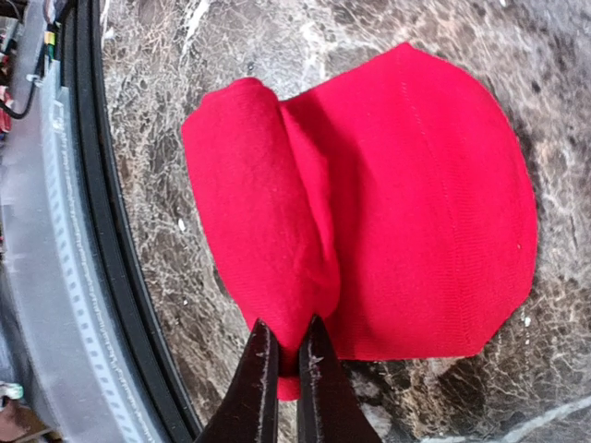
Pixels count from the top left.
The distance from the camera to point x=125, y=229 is fifteen centimetres.
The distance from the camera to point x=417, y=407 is eight centimetres.
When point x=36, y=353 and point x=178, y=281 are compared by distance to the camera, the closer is point x=178, y=281.
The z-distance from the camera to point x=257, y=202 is seven centimetres.
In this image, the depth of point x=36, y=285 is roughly twenty-eight centimetres.
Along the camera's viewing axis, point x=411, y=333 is seven centimetres out.
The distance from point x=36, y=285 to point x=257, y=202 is thirty-six centimetres.
